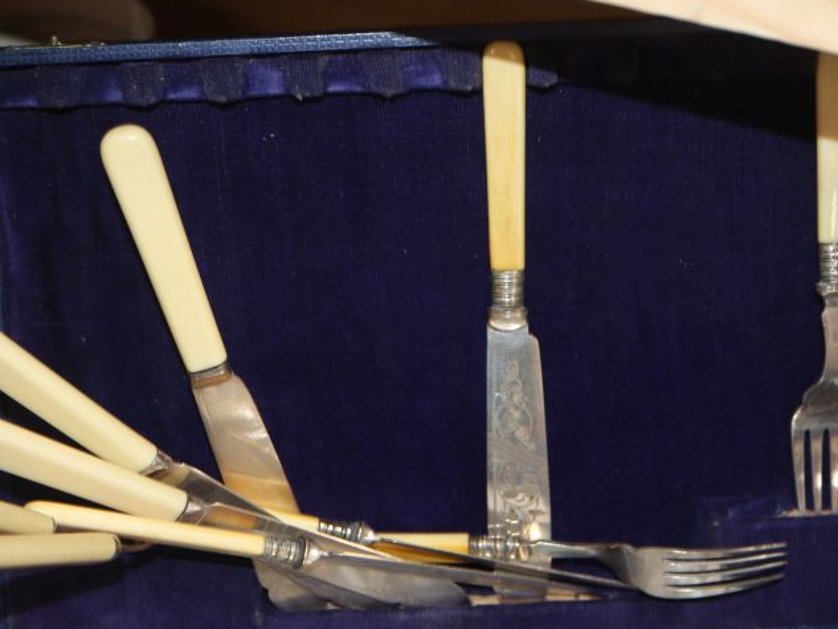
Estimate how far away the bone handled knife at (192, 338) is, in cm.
56.6
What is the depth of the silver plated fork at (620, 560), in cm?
61.2
